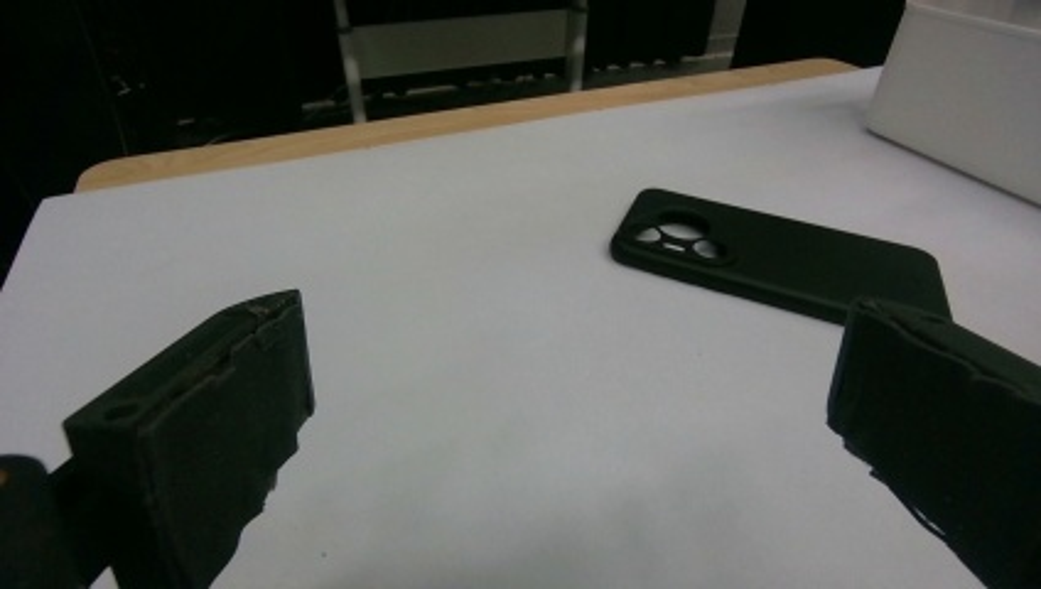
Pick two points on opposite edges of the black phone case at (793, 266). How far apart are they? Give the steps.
True span ≈ 16.2 cm
Endpoints: (620, 226), (945, 301)
Apparent span = sqrt((945 - 620)^2 + (301 - 226)^2) = 334 px
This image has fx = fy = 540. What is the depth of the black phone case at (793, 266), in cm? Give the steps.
Depth = focal length * true span / apparent span = 540 * 16.2 / 334 = 26.2 cm
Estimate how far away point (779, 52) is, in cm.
133.8
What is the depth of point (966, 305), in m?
0.27
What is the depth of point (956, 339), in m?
0.07
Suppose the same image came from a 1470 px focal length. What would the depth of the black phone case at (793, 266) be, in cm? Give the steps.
Depth = focal length * true span / apparent span = 1470 * 16.2 / 334 = 71.3 cm
